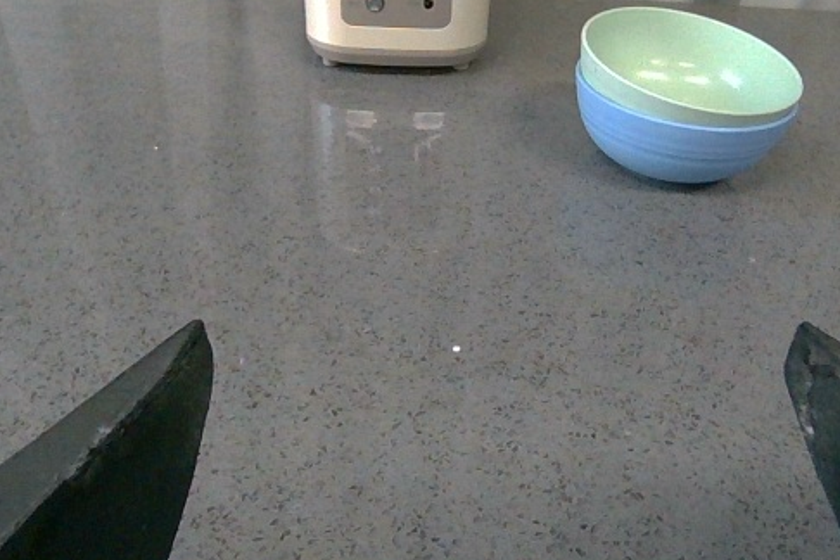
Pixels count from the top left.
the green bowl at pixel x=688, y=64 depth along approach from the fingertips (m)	0.391
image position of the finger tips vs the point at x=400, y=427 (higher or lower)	higher
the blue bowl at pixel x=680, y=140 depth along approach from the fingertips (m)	0.276
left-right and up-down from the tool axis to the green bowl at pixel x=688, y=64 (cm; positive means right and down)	(+17.6, +9.0)
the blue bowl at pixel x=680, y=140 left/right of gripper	right
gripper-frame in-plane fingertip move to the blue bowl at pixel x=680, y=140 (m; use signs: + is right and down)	(+0.134, +0.095)
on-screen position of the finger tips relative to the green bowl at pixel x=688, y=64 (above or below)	below
